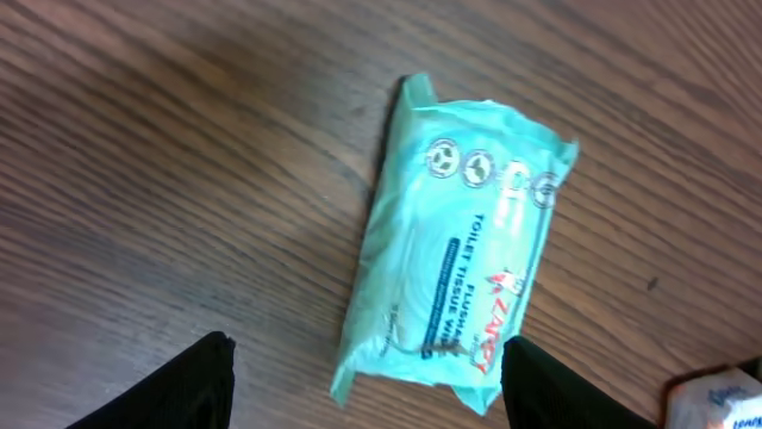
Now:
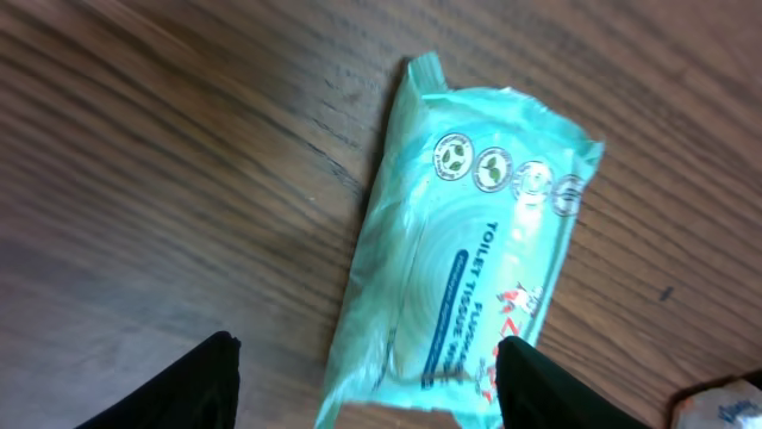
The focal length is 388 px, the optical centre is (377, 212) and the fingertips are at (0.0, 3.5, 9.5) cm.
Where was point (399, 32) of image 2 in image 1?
[397, 56]
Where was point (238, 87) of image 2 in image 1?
[265, 105]
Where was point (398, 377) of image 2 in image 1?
[401, 346]
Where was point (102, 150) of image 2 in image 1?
[158, 157]
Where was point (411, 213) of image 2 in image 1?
[408, 206]
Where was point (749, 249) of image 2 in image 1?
[731, 242]
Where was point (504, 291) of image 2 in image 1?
[492, 274]
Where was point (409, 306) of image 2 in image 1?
[409, 285]
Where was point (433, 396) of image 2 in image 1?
[435, 369]
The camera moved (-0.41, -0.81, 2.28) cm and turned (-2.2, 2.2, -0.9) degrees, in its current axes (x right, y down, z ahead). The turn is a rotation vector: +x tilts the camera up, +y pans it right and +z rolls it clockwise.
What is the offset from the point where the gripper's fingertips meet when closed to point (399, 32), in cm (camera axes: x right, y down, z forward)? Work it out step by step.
In image 1: (397, 56)
Lens distortion: small
Corrected for the turn = (397, 56) rotated by (2.2, -2.2, 0.9) degrees = (385, 39)
Disparity in x = 385 − 399 = -14 px
Pixels from centre = 385 − 377 = 8 px
Depth = (focal length × move right − pixels from centre × move ahead) / disparity = (388 × (-0.41) − 8 × 2.28) / (-14) = (-159.08 − 18.24) / (-14) = -177.32 / (-14) = 12.7 cm
Right of the camera = (x − centre x) × depth / focal length = (399 − 377) × 12.7 / 388 = 0.7 cm
Down from the camera = (y − centre y) × depth / focal length = (32 − 212) × 12.7 / 388 = -5.9 cm
From the fingertips = (right, down, depth) − fingertips = (0.7, -5.9, 12.7) − (0.0, 3.5, 9.5) = (0.7, -9.4, 3.2) cm
Between the fingers? no
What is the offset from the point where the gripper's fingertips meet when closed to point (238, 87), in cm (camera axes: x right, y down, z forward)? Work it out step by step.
In image 1: (265, 105)
Lens distortion: small
Corrected for the turn = (265, 105) rotated by (2.2, -2.2, 0.9) degrees = (249, 85)
Disparity in x = 249 − 238 = 11 px
Pixels from centre = 249 − 377 = -128 px
Depth = (focal length × move right − pixels from centre × move ahead) / disparity = (388 × (-0.41) − (-128) × 2.28) / 11 = (-159.08 − (-291.84)) / 11 = 132.76 / 11 = 12.1 cm
Right of the camera = (x − centre x) × depth / focal length = (238 − 377) × 12.1 / 388 = -4.3 cm
Down from the camera = (y − centre y) × depth / focal length = (87 − 212) × 12.1 / 388 = -3.9 cm
From the fingertips = (right, down, depth) − fingertips = (-4.3, -3.9, 12.1) − (0.0, 3.5, 9.5) = (-4.3, -7.4, 2.6) cm
Between the fingers? no
